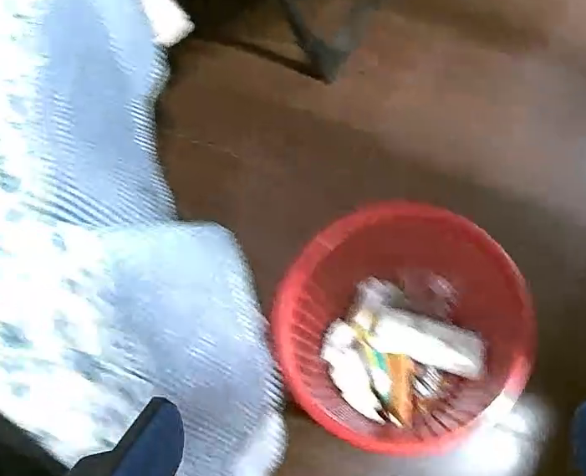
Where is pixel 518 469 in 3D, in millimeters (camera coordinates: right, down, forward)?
(246, 261, 495)

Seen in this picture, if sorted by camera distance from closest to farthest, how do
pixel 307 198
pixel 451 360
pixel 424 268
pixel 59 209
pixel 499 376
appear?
1. pixel 59 209
2. pixel 499 376
3. pixel 451 360
4. pixel 424 268
5. pixel 307 198

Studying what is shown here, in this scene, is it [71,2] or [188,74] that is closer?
[71,2]

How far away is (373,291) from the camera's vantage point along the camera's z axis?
1.754 ft

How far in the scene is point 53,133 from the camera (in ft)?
1.09

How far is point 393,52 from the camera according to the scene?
28.57 inches

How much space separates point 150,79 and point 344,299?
0.34 m

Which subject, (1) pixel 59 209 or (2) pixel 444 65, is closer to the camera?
(1) pixel 59 209

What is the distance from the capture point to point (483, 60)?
692mm

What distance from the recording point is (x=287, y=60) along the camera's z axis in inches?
29.79

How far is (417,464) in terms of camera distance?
52.3 cm

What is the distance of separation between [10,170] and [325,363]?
344mm

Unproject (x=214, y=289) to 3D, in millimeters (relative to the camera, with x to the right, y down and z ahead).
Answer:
(-63, 40, 405)

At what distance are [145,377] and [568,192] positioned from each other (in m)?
0.56

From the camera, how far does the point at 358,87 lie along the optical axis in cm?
71.4

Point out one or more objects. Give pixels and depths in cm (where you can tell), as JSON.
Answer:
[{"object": "collected trash", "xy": [404, 349], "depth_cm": 46.2}, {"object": "red mesh wastebasket", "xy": [312, 269]}, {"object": "dark wooden floor", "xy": [462, 110], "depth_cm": 66.8}]

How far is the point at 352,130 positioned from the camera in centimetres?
69.0

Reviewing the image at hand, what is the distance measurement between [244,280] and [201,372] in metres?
0.14
